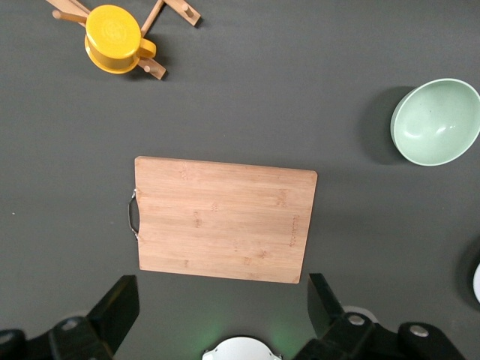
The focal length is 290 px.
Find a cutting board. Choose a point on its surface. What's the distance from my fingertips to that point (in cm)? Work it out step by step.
Where the fingertips would meet: pixel (223, 293), depth ≈ 16.4 cm
Cutting board: pixel (220, 220), depth ≈ 55.7 cm
Forward = object depth - fingertip depth = 55.7 - 16.4 = 39.3 cm
Right of the fingertips ≈ -3.0 cm
Down from the fingertips ≈ 1.0 cm
Total distance = √(forward² + right² + down²) = √(39.3² + (-3.0)² + 1.0²) = 39.4 cm
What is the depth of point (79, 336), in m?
0.097
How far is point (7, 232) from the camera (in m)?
0.592
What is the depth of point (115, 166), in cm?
54.2
